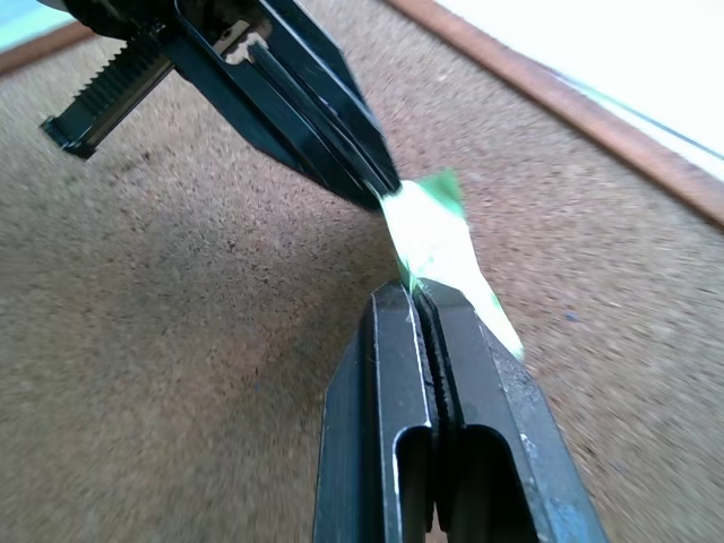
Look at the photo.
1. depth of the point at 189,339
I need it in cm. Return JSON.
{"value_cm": 14.9}
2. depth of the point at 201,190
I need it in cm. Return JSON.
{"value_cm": 18.0}
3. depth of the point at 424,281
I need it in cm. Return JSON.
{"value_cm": 9.5}
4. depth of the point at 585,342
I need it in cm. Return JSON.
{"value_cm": 14.1}
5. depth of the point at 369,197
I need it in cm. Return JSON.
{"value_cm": 12.9}
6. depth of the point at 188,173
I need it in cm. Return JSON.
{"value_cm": 18.4}
